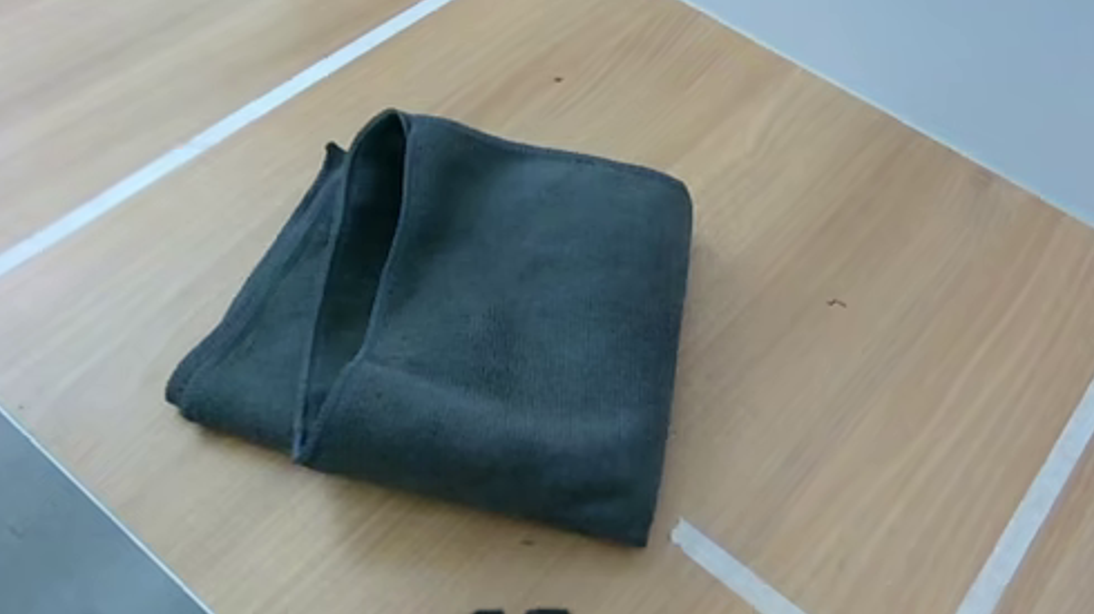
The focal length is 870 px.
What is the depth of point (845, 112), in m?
0.51
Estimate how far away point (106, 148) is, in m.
0.45
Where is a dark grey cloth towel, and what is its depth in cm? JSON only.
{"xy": [456, 327], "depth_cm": 36.5}
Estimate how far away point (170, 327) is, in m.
0.40
